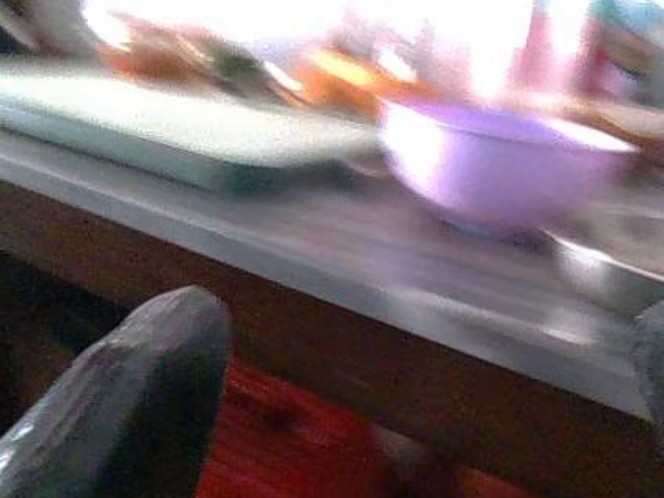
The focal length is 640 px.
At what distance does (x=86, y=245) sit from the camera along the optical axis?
38.6cm

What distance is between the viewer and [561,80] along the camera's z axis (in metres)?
0.524

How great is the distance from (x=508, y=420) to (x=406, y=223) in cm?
13.3

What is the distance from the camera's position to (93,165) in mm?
409

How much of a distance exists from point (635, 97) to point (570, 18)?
0.359 metres

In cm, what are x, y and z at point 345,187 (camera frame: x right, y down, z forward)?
(0.9, -3.9, 41.4)

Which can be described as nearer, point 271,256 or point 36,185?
point 271,256

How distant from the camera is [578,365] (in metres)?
0.229

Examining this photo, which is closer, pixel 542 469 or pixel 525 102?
pixel 542 469

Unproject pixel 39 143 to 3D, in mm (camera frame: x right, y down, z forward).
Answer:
(-193, -69, 446)

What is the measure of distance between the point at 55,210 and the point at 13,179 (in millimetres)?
36

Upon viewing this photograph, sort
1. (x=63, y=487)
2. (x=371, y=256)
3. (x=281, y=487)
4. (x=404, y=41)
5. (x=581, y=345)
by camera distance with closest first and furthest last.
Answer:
(x=63, y=487) → (x=581, y=345) → (x=371, y=256) → (x=281, y=487) → (x=404, y=41)

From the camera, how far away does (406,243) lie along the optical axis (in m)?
0.322

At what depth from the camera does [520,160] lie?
0.322 m

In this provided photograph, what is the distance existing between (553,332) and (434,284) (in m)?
0.057

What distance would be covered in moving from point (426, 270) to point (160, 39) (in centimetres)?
47.2

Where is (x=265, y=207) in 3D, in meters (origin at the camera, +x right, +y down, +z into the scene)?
(-0.036, -0.023, 0.359)

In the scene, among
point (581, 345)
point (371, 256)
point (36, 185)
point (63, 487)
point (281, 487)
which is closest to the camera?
point (63, 487)

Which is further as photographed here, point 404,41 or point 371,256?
point 404,41

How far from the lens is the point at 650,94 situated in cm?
80.1

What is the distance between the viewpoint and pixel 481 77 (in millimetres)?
545

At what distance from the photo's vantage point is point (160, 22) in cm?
65.6
